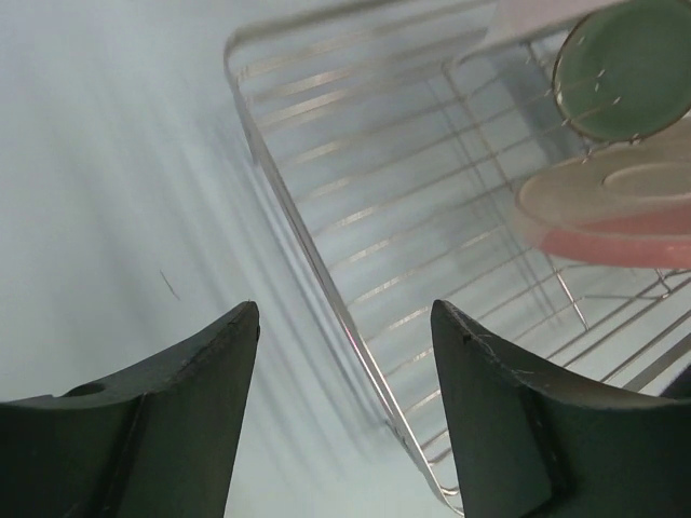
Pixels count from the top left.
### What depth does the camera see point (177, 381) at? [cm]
about 8 cm

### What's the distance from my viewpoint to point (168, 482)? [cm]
about 8 cm

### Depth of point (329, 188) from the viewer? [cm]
about 36 cm

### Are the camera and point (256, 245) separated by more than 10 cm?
yes

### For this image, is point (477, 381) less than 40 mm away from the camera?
no

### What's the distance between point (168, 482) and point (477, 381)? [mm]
about 68 mm

